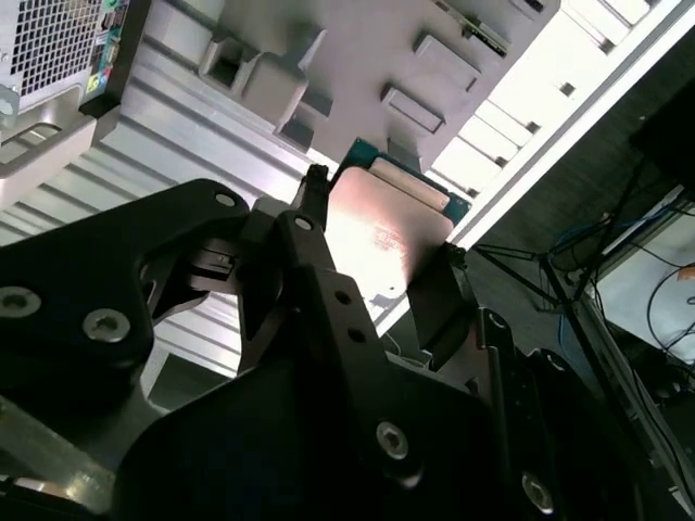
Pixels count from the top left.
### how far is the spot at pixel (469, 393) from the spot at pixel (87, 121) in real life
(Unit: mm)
365 mm

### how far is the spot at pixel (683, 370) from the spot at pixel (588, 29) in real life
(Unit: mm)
1889 mm

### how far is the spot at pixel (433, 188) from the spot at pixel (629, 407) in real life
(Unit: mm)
1252 mm

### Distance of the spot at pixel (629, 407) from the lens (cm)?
109.4 cm

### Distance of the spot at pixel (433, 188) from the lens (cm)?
13.8 cm

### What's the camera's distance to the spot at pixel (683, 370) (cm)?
169.3 cm

